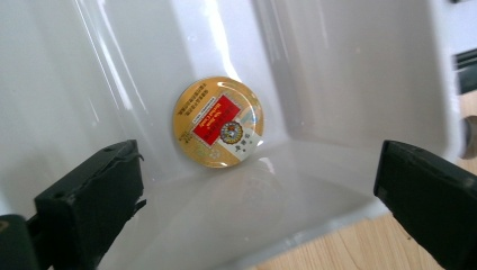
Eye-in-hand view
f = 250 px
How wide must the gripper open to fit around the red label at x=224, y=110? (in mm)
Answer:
15 millimeters
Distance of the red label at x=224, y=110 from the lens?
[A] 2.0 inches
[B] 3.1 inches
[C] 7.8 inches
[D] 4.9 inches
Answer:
C
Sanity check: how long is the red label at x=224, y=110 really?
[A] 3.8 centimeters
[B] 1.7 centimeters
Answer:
A
